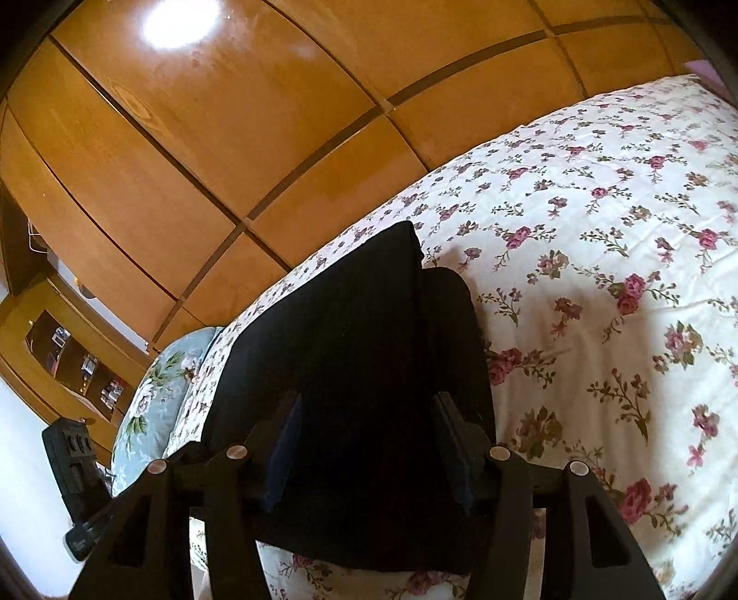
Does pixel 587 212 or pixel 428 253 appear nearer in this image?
pixel 587 212

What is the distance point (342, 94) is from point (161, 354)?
0.860 metres

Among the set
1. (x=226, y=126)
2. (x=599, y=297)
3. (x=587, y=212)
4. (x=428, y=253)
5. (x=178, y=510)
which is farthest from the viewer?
(x=226, y=126)

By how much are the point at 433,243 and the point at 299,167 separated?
346mm

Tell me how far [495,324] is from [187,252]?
72.6 centimetres

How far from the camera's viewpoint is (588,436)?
3.85 inches

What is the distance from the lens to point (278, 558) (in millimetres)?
158

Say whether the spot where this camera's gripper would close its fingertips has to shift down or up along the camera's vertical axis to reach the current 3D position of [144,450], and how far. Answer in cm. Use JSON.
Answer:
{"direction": "down", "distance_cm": 27.8}

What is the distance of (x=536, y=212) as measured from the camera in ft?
0.713

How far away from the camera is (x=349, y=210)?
1.769 feet

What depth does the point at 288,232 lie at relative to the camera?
0.582m

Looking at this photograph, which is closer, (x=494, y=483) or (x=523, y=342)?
(x=494, y=483)

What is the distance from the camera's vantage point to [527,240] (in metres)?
0.209

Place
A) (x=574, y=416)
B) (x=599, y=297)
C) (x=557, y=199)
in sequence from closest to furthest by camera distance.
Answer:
(x=574, y=416) < (x=599, y=297) < (x=557, y=199)

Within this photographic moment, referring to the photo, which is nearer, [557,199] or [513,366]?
[513,366]

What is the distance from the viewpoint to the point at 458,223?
0.951ft

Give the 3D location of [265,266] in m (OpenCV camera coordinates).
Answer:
(-0.244, -0.132, 0.643)

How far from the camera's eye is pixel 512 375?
0.154 m

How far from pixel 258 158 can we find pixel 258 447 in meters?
0.556

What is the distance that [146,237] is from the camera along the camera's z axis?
1.884 feet

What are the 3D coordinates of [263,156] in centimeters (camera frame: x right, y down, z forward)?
(-20.4, -32.2, 46.1)

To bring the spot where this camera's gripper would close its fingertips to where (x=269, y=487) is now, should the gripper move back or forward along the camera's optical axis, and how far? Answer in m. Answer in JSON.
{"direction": "back", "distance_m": 0.063}

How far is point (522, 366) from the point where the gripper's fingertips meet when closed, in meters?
0.096

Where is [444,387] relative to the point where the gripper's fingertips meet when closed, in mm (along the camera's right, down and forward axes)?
(40, -1, 17)

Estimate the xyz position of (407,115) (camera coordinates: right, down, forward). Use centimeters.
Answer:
(7.0, -36.2, 39.9)

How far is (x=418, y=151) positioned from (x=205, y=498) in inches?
21.61

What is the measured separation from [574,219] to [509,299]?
3.92 inches
